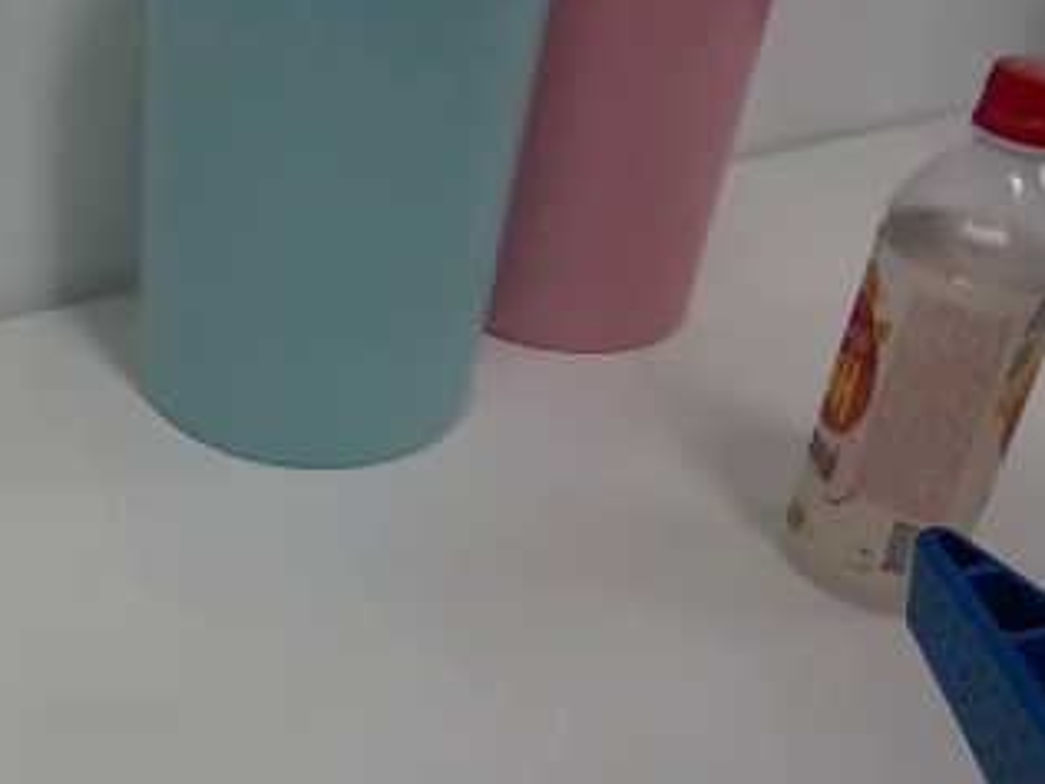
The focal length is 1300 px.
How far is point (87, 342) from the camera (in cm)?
55.3
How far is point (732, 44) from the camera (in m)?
0.551
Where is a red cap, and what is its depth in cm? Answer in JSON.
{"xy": [1013, 97], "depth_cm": 39.6}
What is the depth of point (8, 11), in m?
0.515
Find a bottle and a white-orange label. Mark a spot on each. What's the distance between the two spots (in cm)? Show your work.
Bottle: pixel (963, 289), depth ≈ 40.2 cm
White-orange label: pixel (924, 392), depth ≈ 41.6 cm
Gap across the image ≈ 3.4 cm
Depth gap = 41.6 - 40.2 = 1.4 cm
Straight-line distance = √(gap across the image² + depth gap²) = √(3.4² + 1.4²) = 3.7 cm
